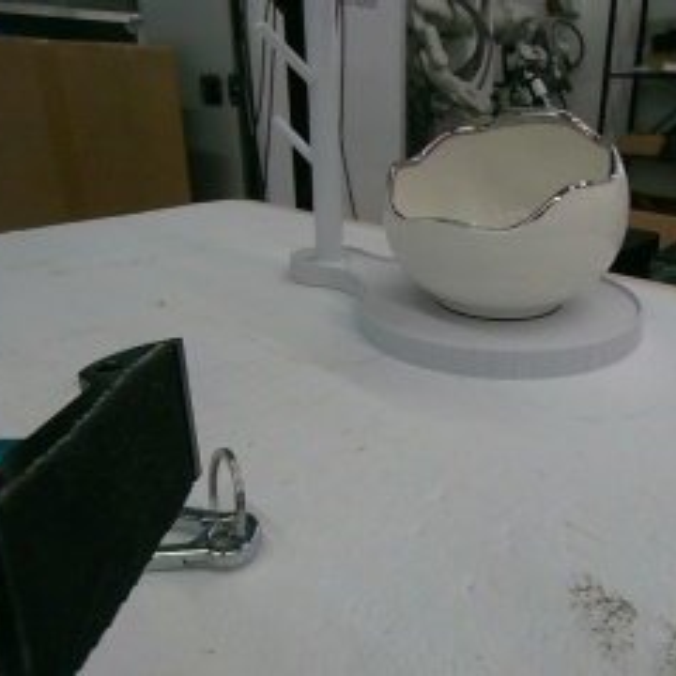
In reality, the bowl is 12.0 cm wide.
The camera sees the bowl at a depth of 35.9 cm.
